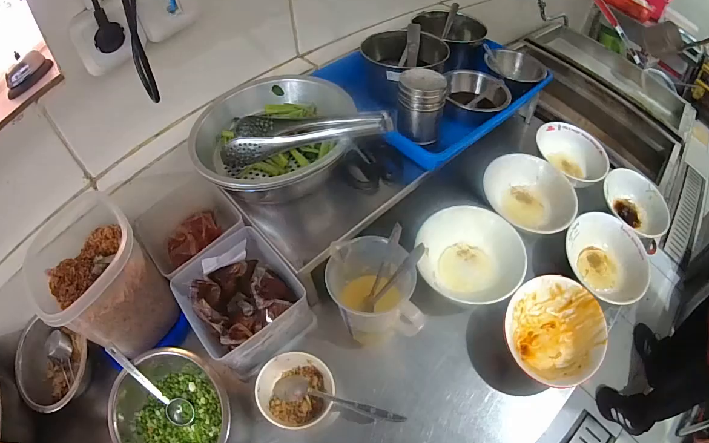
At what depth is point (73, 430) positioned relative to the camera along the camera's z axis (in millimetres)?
400

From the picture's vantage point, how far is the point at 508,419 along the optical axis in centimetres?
39.7

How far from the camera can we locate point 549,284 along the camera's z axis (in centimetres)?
45.4

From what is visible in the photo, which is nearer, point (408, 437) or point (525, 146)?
point (408, 437)

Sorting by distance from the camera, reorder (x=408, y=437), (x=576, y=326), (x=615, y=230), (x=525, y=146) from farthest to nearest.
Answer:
1. (x=525, y=146)
2. (x=615, y=230)
3. (x=576, y=326)
4. (x=408, y=437)

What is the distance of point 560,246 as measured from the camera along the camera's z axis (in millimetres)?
539

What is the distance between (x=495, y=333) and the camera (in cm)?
47.4

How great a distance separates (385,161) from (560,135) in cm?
39.6

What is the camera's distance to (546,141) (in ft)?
2.13

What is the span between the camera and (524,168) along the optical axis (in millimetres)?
584

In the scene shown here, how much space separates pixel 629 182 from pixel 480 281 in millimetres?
393

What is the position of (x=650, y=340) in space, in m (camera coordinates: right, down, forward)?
(1.289, 0.488, 1.173)

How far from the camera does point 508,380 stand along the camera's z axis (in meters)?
0.43

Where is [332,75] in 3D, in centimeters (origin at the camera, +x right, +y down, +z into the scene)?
(-3.6, -25.1, 60.7)

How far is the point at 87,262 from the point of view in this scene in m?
0.43

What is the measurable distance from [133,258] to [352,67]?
1.527 ft

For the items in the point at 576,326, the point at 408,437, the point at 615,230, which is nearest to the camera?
the point at 408,437

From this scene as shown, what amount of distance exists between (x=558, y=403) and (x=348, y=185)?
0.42 meters

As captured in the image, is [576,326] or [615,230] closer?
[576,326]

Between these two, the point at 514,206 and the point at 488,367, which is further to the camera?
the point at 514,206

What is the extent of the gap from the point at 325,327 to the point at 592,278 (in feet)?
1.35

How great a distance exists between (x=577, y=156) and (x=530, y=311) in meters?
0.36

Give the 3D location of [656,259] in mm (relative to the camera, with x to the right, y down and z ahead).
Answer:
(1534, 163, 1425)
